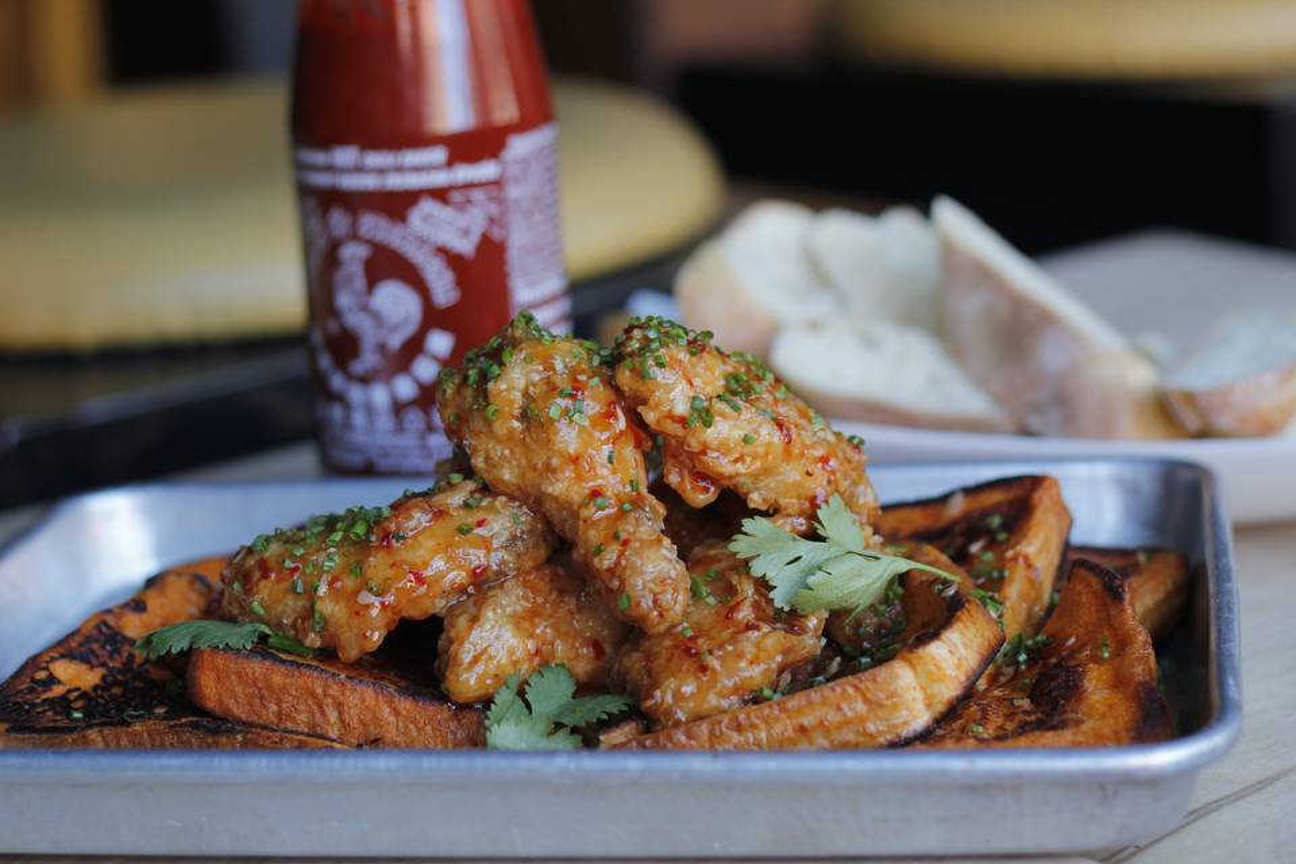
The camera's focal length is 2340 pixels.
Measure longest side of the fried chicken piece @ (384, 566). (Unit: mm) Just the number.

80

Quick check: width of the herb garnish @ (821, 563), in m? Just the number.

0.028

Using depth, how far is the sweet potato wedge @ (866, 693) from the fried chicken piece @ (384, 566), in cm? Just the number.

12.0

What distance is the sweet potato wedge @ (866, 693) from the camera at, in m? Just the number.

0.519

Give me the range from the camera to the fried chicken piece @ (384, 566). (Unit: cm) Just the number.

55.7

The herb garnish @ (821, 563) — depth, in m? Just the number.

0.554

